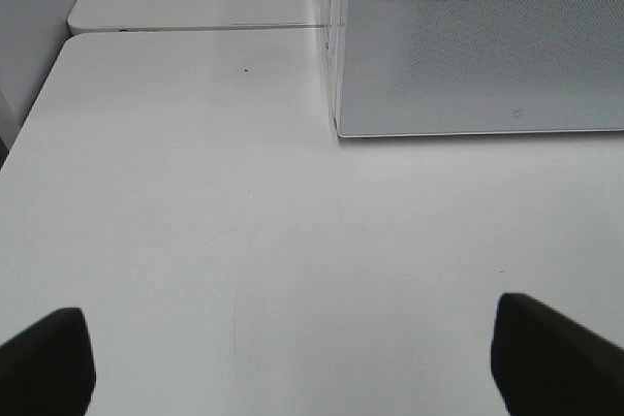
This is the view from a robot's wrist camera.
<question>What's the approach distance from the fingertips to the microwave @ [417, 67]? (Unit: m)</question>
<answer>approx. 0.381 m</answer>
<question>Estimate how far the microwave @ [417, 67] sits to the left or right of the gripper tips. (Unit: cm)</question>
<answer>right 11.8 cm</answer>
